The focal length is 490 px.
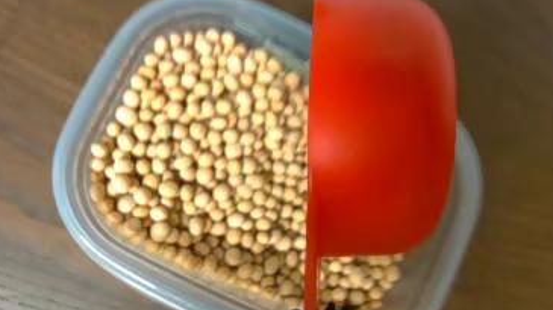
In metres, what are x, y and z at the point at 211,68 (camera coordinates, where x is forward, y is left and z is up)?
(0.206, 0.026, 0.035)

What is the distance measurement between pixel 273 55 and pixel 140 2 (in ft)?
0.308

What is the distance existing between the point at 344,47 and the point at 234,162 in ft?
0.393

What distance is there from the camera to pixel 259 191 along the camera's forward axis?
215mm

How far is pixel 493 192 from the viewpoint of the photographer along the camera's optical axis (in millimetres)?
281

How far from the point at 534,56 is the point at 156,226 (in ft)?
0.806

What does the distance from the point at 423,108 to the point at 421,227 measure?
0.080 ft

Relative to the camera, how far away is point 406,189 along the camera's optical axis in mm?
94

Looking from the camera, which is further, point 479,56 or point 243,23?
point 479,56

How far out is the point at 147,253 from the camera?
18.9 cm

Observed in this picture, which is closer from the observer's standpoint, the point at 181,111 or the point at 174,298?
the point at 174,298

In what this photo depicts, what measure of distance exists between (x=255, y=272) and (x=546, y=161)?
19.5cm

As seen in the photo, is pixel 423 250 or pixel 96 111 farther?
pixel 423 250

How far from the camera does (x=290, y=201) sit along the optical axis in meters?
0.219

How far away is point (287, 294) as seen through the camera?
21.7 centimetres

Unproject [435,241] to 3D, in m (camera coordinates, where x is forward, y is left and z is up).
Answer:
(0.206, -0.068, -0.037)

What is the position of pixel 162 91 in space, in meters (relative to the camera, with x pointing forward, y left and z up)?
(0.200, 0.045, 0.025)

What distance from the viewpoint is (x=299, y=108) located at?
217mm

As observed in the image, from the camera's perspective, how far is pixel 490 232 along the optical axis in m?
0.277

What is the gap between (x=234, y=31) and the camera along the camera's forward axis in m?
0.204

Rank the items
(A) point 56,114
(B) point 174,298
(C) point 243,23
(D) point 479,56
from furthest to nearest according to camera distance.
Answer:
(D) point 479,56
(A) point 56,114
(C) point 243,23
(B) point 174,298

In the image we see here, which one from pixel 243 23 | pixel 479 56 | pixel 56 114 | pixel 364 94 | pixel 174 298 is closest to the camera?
pixel 364 94

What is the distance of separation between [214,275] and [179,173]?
1.78 inches
